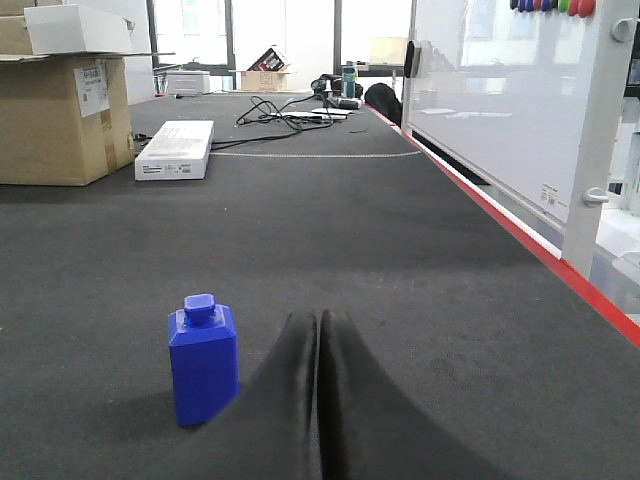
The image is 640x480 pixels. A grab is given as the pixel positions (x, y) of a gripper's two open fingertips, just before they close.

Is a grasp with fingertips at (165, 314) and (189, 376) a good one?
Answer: Yes

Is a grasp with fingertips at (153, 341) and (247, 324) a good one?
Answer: Yes

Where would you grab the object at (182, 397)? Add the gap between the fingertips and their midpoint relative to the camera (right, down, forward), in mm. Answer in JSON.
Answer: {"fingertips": [[153, 345], [249, 331]], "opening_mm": 68, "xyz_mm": [-86, 84, 364]}

